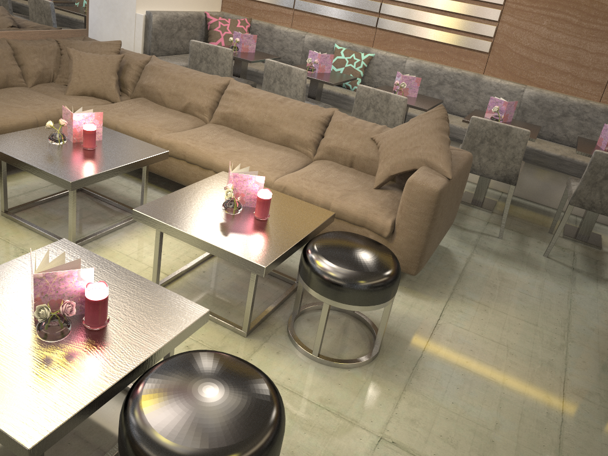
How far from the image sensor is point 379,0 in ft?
16.1

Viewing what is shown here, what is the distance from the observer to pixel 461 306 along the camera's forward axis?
9.28 ft

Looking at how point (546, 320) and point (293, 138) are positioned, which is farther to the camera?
point (293, 138)

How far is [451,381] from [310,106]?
1.86 meters

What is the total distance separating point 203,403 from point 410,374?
3.82 ft

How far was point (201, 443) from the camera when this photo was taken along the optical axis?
4.21ft

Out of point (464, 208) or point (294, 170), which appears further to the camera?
point (464, 208)

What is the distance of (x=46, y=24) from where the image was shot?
3.92 m

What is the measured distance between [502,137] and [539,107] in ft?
4.33

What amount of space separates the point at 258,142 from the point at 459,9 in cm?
249

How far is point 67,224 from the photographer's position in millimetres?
2866

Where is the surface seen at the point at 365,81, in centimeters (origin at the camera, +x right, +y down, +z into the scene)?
(59, -139, 505)

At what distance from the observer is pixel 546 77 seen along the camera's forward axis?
14.8ft

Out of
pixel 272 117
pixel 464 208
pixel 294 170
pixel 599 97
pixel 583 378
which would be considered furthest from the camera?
pixel 599 97

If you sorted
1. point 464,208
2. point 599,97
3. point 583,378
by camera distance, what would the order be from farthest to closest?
point 599,97, point 464,208, point 583,378

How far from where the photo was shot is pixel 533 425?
2.16 m

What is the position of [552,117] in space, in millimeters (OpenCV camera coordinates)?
(2068, -921, 4432)

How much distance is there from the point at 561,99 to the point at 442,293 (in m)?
2.44

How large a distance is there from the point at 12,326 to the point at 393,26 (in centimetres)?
433

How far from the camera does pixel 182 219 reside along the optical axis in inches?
89.2

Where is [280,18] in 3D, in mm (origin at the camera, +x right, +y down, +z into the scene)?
(-239, -2159, 5412)

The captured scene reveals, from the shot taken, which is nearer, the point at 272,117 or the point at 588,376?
the point at 588,376

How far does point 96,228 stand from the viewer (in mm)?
2878
